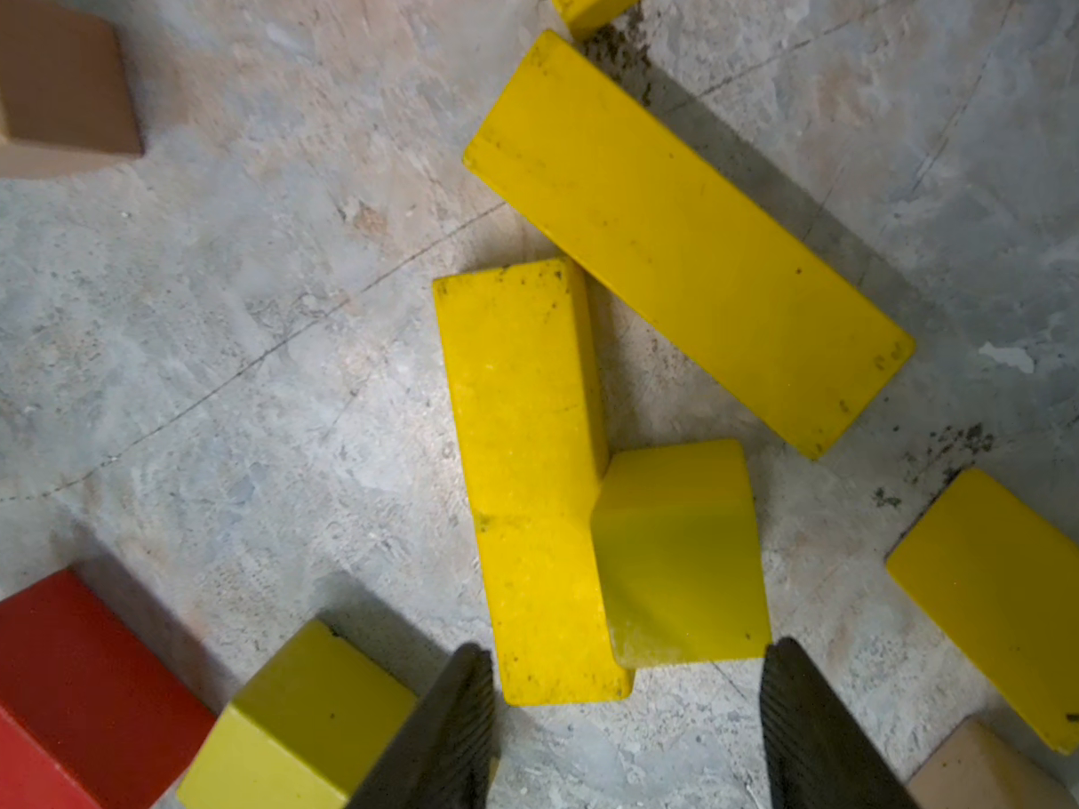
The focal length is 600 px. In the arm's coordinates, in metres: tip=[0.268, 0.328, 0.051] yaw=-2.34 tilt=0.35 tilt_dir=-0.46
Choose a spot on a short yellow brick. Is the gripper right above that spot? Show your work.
Short yellow brick: at (672, 517)
Going straight down, the gripper lands at: (621, 609)
Offset right in the image ~ 0.009 m
Offset up in the image ~ 0.018 m
Image right, in the arm's axes = (cos(yaw), sin(yaw)) = (cos(-2.34), sin(-2.34)) = (-0.696, -0.718)
Image up, in the arm's axes = (-sin(yaw), cos(yaw)) = (0.718, -0.696)
Move = offset right * image right + offset up * image up = 0.009 * (-0.696, -0.718) + 0.018 * (0.718, -0.696) = (0.007, -0.019) m
New position = tip + move = (0.268, 0.328) + (0.007, -0.019) = (0.275, 0.309) m
Length of the move = sqrt(0.007**2 + (-0.019)**2) = 0.02025 m
Lined up (within 0.02 m)? 0.02025 >= 0.02, so no
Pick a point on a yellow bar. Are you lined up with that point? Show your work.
Yellow bar: at (571, 150)
Going straight down, the gripper lands at: (621, 609)
Offset right in the image ~ -0.010 m
Offset up in the image ~ 0.079 m
Image right, in the arm's axes = (cos(yaw), sin(yaw)) = (cos(-2.34), sin(-2.34)) = (-0.696, -0.718)
Image up, in the arm's axes = (-sin(yaw), cos(yaw)) = (0.718, -0.696)
Move = offset right * image right + offset up * image up = -0.010 * (-0.696, -0.718) + 0.079 * (0.718, -0.696) = (0.064, -0.048) m
New position = tip + move = (0.268, 0.328) + (0.064, -0.048) = (0.332, 0.280) m
Length of the move = sqrt(0.064**2 + (-0.048)**2) = 0.080 m
Lined up (within 0.02 m)? 0.080 >= 0.02, so no
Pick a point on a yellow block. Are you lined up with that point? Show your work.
Yellow block: at (1034, 610)
Going straight down, the gripper lands at: (621, 609)
Offset right in the image ~ 0.077 m
Offset up in the image ~ -0.001 m
Image right, in the arm's axes = (cos(yaw), sin(yaw)) = (cos(-2.34), sin(-2.34)) = (-0.696, -0.718)
Image up, in the arm's axes = (-sin(yaw), cos(yaw)) = (0.718, -0.696)
Move = offset right * image right + offset up * image up = 0.077 * (-0.696, -0.718) + (-0.001) * (0.718, -0.696) = (-0.054, -0.055) m
New position = tip + move = (0.268, 0.328) + (-0.054, -0.055) = (0.214, 0.273) m
Length of the move = sqrt((-0.054)**2 + (-0.055)**2) = 0.077 m
Lined up (within 0.02 m)? 0.077 >= 0.02, so no
